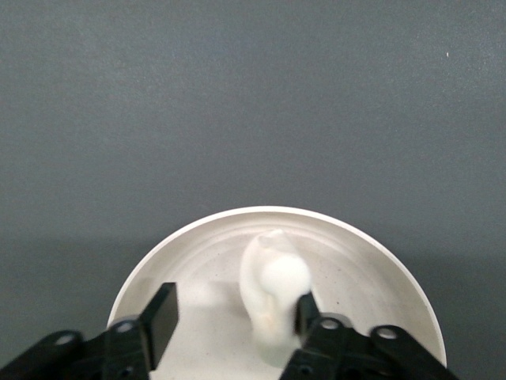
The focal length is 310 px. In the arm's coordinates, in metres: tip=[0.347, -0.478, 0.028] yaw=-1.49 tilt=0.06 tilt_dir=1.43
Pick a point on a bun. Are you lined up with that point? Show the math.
Bun: pixel (272, 298)
Where the gripper would land: (241, 289)
Offset right in the picture ~ 0.020 m
Offset up in the picture ~ 0.012 m (as if seen from straight overhead; perspective puts the point's pixel below the landing spot)
Picture right, in the arm's axes = (cos(yaw), sin(yaw)) = (cos(-1.49), sin(-1.49)) = (0.081, -0.997)
Picture up, in the arm's axes = (-sin(yaw), cos(yaw)) = (0.997, 0.081)
Move = offset right * picture right + offset up * picture up = 0.020 * (0.081, -0.997) + 0.012 * (0.997, 0.081) = (0.014, -0.019) m
Goal = tip + move = (0.347, -0.478) + (0.014, -0.019) = (0.361, -0.497) m
Distance to move = sqrt(0.014**2 + (-0.019)**2) = 0.024 m
Lined up (within 0.02 m)? 0.024 >= 0.02, so no
